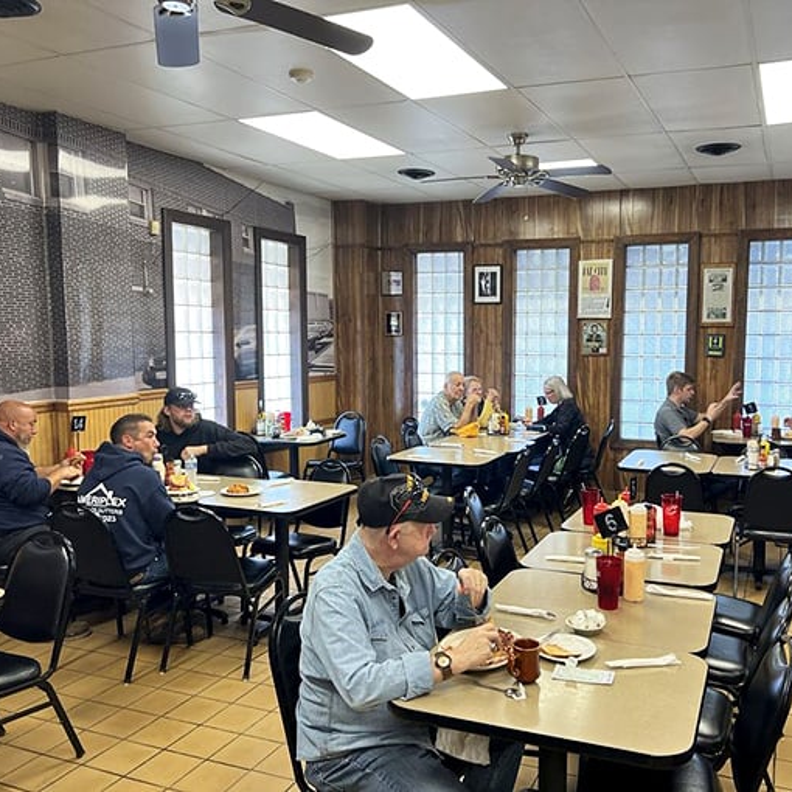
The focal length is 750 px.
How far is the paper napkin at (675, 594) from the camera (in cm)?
250.8
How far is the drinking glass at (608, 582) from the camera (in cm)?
237.1
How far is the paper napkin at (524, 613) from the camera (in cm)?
232.4
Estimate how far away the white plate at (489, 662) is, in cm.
190.0
